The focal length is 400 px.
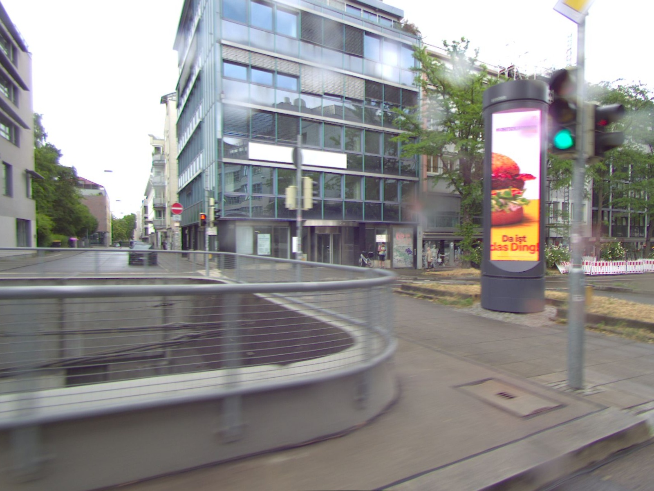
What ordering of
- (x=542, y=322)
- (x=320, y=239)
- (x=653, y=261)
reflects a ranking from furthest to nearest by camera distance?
1. (x=653, y=261)
2. (x=320, y=239)
3. (x=542, y=322)

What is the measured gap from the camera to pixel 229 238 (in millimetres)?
23068

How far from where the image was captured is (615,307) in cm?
782

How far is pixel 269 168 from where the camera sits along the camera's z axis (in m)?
26.0

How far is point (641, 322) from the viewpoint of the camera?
22.5 feet

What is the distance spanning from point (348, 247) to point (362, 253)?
1.14 m

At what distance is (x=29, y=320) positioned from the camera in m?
8.73

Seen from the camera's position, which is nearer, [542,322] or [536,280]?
[542,322]

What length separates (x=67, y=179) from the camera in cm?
6619

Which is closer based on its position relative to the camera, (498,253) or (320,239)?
(498,253)

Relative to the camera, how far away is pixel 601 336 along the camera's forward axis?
263 inches

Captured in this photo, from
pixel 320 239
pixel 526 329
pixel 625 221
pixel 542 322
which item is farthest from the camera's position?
pixel 625 221

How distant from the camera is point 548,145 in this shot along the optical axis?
4.14 m

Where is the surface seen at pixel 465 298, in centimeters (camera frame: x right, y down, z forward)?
(365, 133, 1038)

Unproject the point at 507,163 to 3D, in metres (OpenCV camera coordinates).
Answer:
(4.15, -1.81, 9.04)

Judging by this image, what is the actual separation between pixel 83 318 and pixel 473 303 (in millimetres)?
8992

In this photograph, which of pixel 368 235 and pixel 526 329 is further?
pixel 368 235

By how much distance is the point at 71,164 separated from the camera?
212ft

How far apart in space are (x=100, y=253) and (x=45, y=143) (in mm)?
68699

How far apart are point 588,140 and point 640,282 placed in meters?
16.7

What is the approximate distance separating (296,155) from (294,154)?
5.0 inches

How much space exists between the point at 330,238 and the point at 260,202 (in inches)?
205

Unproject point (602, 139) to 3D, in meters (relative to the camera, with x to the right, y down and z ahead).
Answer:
(2.89, -1.07, 4.07)
